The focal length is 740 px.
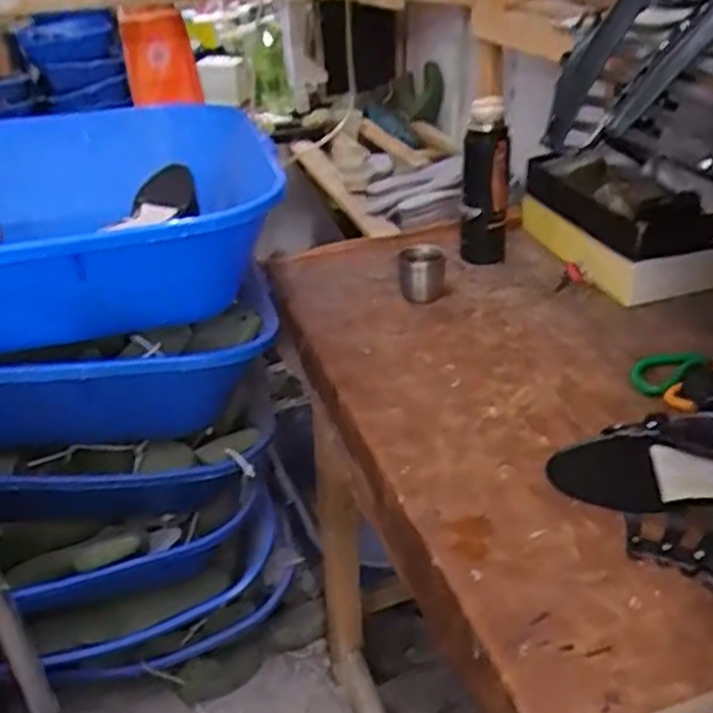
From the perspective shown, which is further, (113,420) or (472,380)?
(113,420)

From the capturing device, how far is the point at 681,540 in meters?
0.605

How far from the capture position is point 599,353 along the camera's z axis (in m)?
0.857

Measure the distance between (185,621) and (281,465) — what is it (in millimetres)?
375

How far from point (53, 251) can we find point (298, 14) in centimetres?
111.9

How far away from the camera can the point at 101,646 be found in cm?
110.5

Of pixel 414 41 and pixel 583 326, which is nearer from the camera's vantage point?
pixel 583 326

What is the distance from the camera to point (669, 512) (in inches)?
24.34

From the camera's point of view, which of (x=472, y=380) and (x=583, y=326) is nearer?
(x=472, y=380)

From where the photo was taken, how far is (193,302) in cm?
91.0

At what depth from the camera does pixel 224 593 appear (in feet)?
3.753

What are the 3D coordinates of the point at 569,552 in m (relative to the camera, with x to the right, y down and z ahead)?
(0.173, 0.159, 0.601)

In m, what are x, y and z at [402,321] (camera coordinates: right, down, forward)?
(0.059, -0.045, 0.946)

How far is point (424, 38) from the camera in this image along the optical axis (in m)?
1.724

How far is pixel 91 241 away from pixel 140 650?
0.692 m

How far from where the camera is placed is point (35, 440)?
947 millimetres

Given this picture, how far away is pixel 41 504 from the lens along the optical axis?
39.29 inches

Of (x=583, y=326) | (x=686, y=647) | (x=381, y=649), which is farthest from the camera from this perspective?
(x=381, y=649)

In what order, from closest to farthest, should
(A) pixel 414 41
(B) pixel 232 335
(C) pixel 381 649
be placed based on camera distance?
(B) pixel 232 335 < (C) pixel 381 649 < (A) pixel 414 41

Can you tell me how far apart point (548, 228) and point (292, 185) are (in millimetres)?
728

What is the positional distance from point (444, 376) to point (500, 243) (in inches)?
13.53

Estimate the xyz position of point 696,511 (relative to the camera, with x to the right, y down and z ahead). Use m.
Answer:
(0.280, 0.128, 0.612)

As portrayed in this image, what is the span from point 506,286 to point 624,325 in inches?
7.44
